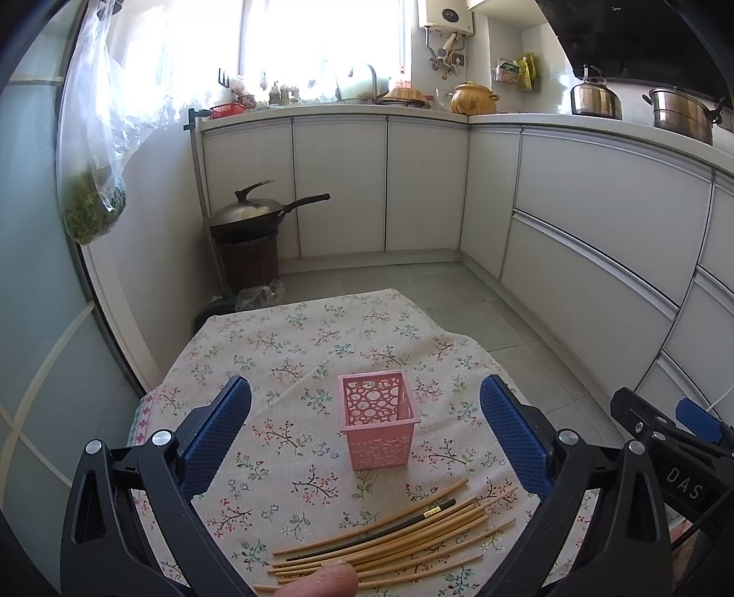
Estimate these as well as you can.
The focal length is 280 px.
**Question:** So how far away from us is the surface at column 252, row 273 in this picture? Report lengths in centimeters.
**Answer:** 100.9 cm.

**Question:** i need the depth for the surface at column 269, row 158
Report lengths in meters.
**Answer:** Roughly 1.034 m.

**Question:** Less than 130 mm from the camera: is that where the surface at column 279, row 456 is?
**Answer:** No.

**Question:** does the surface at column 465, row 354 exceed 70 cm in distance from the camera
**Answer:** No.

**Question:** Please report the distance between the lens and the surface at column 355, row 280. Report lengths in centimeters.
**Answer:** I'd say 130.3 cm.

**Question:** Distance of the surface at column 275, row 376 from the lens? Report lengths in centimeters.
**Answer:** Looks like 42.9 cm.

